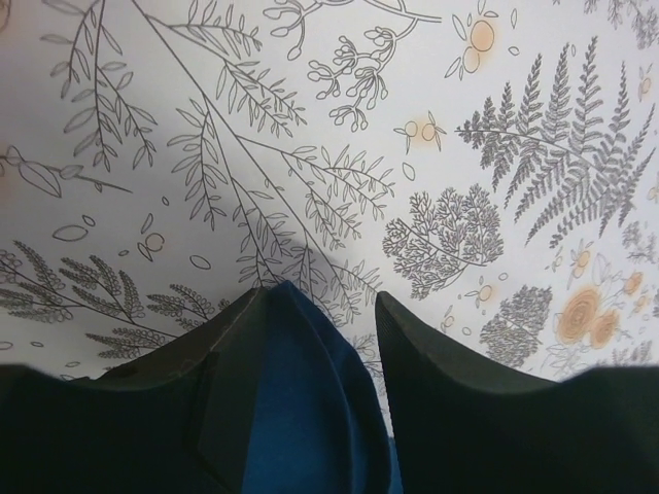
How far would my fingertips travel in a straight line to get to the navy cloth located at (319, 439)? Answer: 7.4 centimetres.
